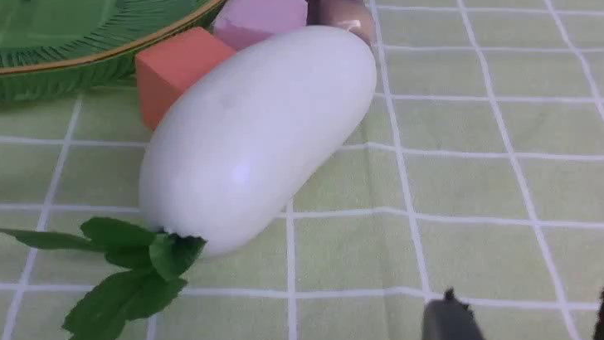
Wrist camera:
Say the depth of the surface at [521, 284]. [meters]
0.283 meters.
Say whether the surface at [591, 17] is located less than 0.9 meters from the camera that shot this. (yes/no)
Yes.
